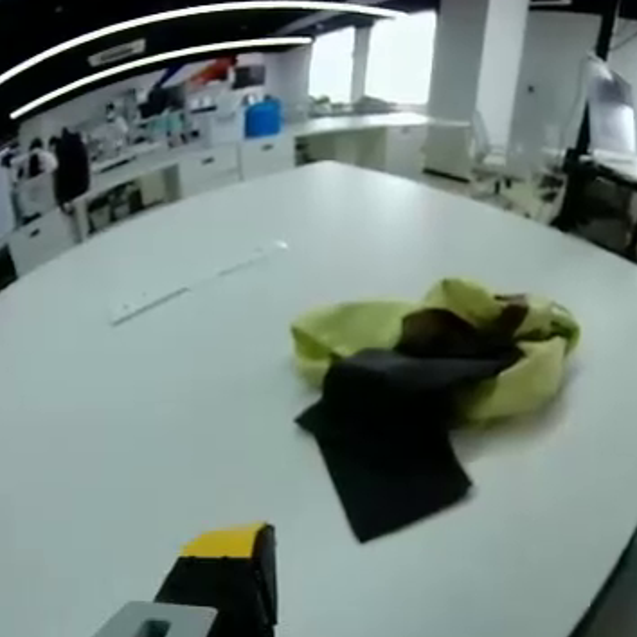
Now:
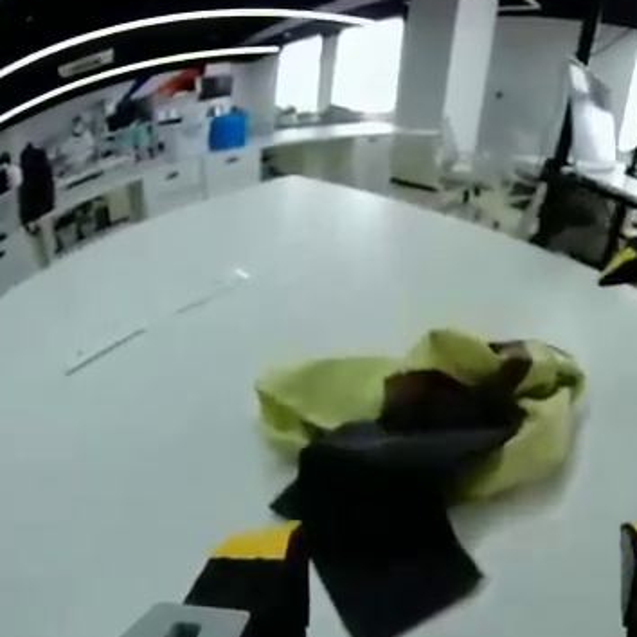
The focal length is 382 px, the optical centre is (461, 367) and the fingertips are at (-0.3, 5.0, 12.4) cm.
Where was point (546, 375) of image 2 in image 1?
[541, 322]
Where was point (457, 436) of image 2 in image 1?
[458, 363]
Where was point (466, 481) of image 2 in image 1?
[463, 404]
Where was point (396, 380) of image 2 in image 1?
[412, 318]
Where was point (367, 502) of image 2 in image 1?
[379, 416]
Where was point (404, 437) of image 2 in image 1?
[412, 359]
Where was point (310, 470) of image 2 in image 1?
[331, 386]
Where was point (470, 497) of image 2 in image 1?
[469, 421]
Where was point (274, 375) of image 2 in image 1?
[309, 316]
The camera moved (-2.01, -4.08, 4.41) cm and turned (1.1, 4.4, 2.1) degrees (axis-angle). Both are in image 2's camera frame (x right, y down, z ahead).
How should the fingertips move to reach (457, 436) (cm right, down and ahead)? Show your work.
Same point in image 1: (458, 363)
Lens distortion: small
Without the rotation = (458, 363) rotated by (-1.1, -4.4, -2.1) degrees = (429, 371)
Parallax in y = 371 - 436 = -65 px
Pixels from centre = 371 - 367 = 4 px
Depth = (focal length * move down - pixels from centre * move ahead) / parallax = (382 * (-4.08) - 4 * 4.41) / (-65) = (-1558.56 - 17.64) / (-65) = -1576.2 / (-65) = 24.2 cm
Right of the camera = (x - centre x) * depth / focal length = (457 - 461) * 24.2 / 382 = -0.3 cm
Down from the camera = (y - centre y) * depth / focal length = (436 - 367) * 24.2 / 382 = 4.4 cm
From the fingertips = (right, down, depth) - fingertips = (-0.3, 4.4, 24.2) - (-0.3, 5.0, 12.4) = (0.0, -0.6, 11.8) cm
Between the fingers? no
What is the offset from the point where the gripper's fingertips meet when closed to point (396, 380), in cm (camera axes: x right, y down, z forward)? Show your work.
Same point in image 1: (412, 318)
Lens distortion: small
Without the rotation = (412, 318) rotated by (-1.1, -4.4, -2.1) degrees = (380, 327)
Parallax in y = 327 - 380 = -53 px
Pixels from centre = 327 - 367 = -40 px
Depth = (focal length * move down - pixels from centre * move ahead) / parallax = (382 * (-4.08) - (-40) * 4.41) / (-53) = (-1558.56 - (-176.4)) / (-53) = -1382.16 / (-53) = 26.1 cm
Right of the camera = (x - centre x) * depth / focal length = (396 - 461) * 26.1 / 382 = -4.4 cm
Down from the camera = (y - centre y) * depth / focal length = (380 - 367) * 26.1 / 382 = 0.9 cm
From the fingertips = (right, down, depth) - fingertips = (-4.4, 0.9, 26.1) - (-0.3, 5.0, 12.4) = (-4.1, -4.1, 13.7) cm
Between the fingers? no
